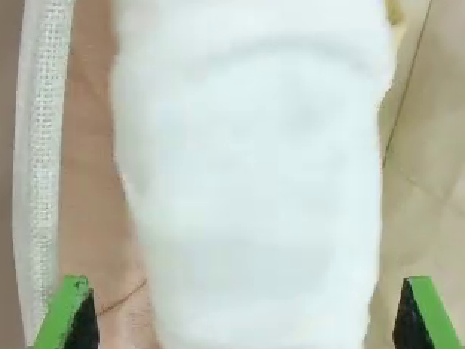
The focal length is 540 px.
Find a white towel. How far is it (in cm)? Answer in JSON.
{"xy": [251, 74], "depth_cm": 13.3}
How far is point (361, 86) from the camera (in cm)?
14.5
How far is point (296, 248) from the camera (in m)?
0.156
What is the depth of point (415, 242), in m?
0.305
